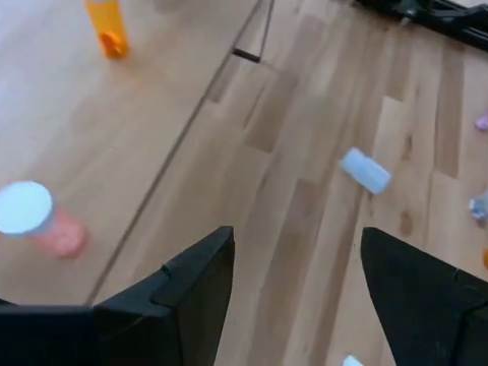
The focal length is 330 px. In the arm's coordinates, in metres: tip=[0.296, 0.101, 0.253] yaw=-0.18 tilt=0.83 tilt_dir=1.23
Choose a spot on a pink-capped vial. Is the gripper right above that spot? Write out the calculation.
Pink-capped vial: pixel (24, 215)
Where the gripper would land: (241, 317)
Error right in the picture ≈ -0.119 m
Error up in the picture ≈ 0.025 m
Picture right, in the arm's axes = (cos(yaw), sin(yaw)) = (cos(-0.18), sin(-0.18)) = (0.984, -0.179)
Picture up, in the arm's axes = (-sin(yaw), cos(yaw)) = (0.179, 0.984)
Move = error right × picture right + error up × picture up = -0.119 × (0.984, -0.179) + 0.025 × (0.179, 0.984) = (-0.113, 0.046) m
New position = tip + move = (0.296, 0.101) + (-0.113, 0.046) = (0.183, 0.147) m
Distance to move = √((-0.113)² + 0.046²) = 0.122 m
Lined up (within 0.02 m)? 0.122 ≥ 0.02, so no
